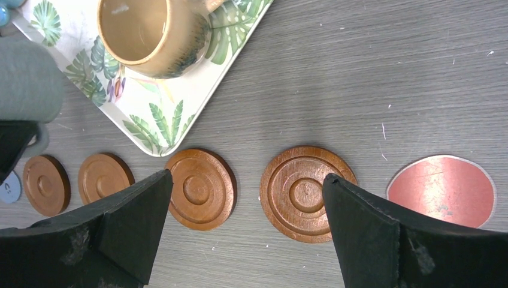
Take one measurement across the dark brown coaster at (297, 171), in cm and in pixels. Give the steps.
Actual span ~ 10.8 cm
Edges: (284, 234), (323, 149)
Apparent span = sqrt((323 - 284)**2 + (234 - 149)**2) = 94 px
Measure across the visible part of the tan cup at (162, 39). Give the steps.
Actual span ~ 10.2 cm
Edges: (102, 39), (209, 39)
Apparent span = 209 - 102 = 107 px
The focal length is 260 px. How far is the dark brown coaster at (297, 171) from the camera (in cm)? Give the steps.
Distance from the camera = focal length * actual span / apparent span = 260 * 10.8 / 94 = 29.9 cm
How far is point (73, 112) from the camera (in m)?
0.412
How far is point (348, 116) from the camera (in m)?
0.268
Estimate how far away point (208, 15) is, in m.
0.262
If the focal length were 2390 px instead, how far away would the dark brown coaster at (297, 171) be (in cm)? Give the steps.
Distance from the camera = focal length * actual span / apparent span = 2390 * 10.8 / 94 = 274.6 cm
